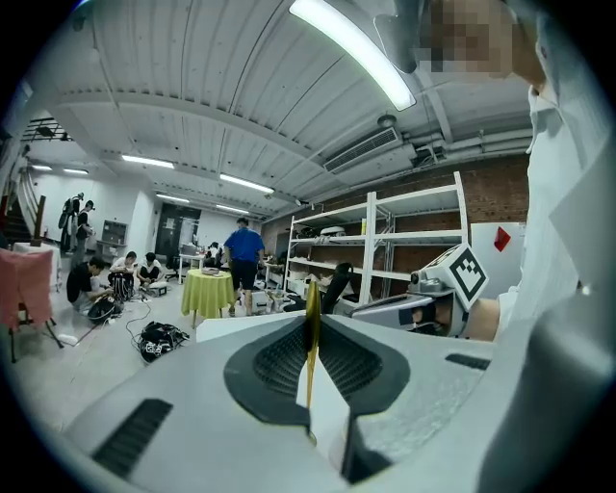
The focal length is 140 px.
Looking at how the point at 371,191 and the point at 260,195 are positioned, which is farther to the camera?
the point at 260,195

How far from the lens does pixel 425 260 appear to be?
66.33 inches

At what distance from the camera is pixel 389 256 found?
209.3 cm

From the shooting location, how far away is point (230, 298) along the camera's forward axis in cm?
184.6

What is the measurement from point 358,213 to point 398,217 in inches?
25.77

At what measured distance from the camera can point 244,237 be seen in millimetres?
2239

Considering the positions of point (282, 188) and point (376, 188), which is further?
point (282, 188)

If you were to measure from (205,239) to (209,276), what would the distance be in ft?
13.736

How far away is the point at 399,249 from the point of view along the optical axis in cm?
201.2

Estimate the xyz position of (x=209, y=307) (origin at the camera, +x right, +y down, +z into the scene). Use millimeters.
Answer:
(-1239, 777, 1528)

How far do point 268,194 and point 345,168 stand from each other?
2296 millimetres

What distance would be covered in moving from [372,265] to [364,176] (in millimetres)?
1672

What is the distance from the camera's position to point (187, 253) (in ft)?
10.382

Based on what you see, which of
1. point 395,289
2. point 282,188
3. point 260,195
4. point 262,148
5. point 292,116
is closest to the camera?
point 292,116

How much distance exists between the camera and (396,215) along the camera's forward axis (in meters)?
2.095

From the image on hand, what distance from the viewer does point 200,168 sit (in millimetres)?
3025

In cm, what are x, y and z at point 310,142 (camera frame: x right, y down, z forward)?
(2.3, -173.3, 217.4)

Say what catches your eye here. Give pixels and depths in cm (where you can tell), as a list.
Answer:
- thin gold spoon [312,317]
- yellow cloth [208,290]: 154.4 cm
